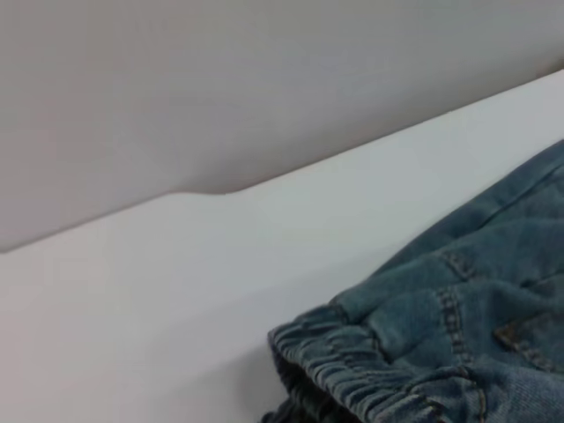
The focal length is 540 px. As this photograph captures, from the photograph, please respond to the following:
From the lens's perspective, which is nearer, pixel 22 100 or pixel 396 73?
pixel 22 100

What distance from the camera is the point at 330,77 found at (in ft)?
1.359

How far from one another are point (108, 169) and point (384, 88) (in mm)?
230

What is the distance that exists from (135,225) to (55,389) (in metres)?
0.131

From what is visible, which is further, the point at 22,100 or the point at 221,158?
the point at 221,158

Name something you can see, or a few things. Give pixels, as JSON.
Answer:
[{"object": "ruffled elastic band", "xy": [352, 369]}]

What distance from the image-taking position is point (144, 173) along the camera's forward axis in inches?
16.33

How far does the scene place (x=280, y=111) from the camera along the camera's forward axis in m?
0.422

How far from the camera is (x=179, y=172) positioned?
1.403 ft

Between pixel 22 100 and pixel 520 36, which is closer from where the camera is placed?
pixel 22 100

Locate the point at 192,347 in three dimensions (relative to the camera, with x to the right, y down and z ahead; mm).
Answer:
(-52, 83, 336)

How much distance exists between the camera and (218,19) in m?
0.341

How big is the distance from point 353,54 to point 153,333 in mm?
247

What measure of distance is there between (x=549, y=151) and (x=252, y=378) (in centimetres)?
27.5

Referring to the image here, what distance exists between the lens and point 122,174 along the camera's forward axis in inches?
16.07

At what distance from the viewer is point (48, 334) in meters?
0.356

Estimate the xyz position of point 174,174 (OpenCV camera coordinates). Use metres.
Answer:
(-0.081, -0.032, 0.428)

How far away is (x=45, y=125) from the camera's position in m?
0.353
